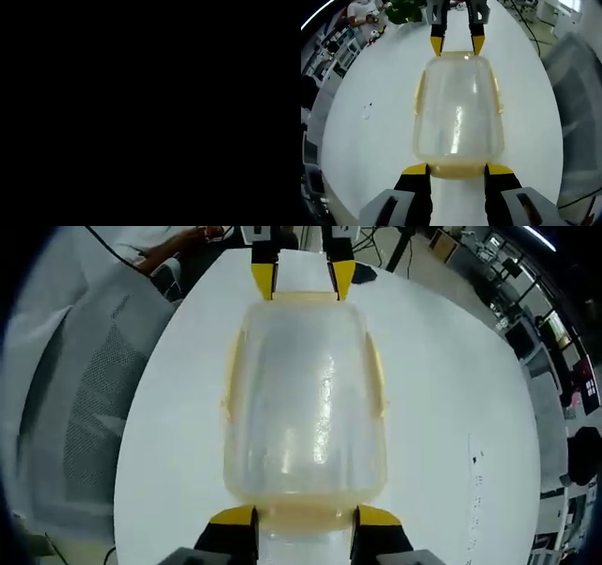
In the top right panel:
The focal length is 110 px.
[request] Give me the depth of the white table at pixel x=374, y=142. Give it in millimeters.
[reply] ~278 mm
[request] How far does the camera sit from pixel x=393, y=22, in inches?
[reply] ~16.0 in
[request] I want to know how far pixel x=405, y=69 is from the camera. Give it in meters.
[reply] ~0.365 m
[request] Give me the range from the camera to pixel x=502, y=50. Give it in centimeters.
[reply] ~31.8 cm
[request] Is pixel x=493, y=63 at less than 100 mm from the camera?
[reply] No
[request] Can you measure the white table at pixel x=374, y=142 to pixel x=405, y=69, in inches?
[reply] ~10.4 in
